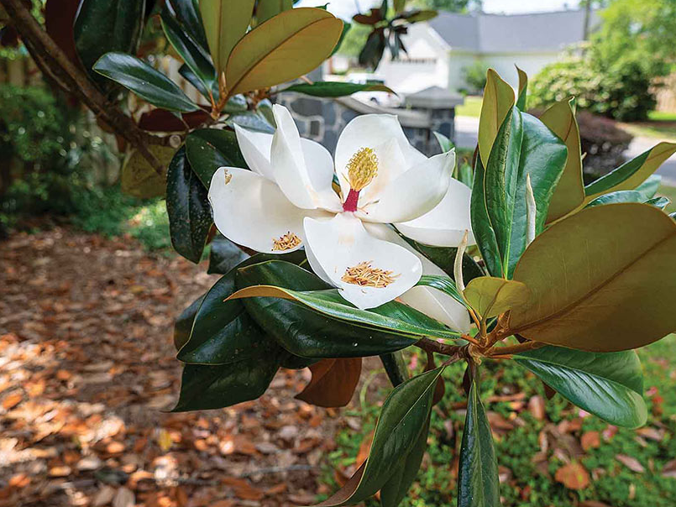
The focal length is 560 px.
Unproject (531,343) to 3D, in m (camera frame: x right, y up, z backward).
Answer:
(0.13, -0.06, -0.38)

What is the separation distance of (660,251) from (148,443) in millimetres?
2187

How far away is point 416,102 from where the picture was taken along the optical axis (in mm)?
4664

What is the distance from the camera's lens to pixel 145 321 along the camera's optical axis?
3.09 m

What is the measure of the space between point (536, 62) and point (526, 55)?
1.63ft

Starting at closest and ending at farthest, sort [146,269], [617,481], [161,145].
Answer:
[161,145] < [617,481] < [146,269]

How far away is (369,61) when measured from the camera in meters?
1.91

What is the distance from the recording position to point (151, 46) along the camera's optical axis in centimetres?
90

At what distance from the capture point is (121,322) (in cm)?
307

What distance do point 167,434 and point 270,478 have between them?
46 cm

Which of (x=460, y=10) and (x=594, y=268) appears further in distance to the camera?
(x=460, y=10)

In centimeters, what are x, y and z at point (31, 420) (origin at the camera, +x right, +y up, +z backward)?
(-121, -66, -221)

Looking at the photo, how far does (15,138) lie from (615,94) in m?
10.8

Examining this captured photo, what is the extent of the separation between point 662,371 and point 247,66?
2.82 m

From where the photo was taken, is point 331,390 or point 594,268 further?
point 331,390

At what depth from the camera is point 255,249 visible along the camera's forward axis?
371 millimetres

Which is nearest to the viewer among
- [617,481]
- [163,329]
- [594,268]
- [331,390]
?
[594,268]

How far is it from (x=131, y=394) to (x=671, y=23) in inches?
560

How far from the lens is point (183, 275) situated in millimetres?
3683

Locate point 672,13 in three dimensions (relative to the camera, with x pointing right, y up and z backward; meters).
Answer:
(7.39, 5.31, -12.51)

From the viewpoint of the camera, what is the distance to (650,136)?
35.7 feet

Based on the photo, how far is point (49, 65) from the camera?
72 centimetres
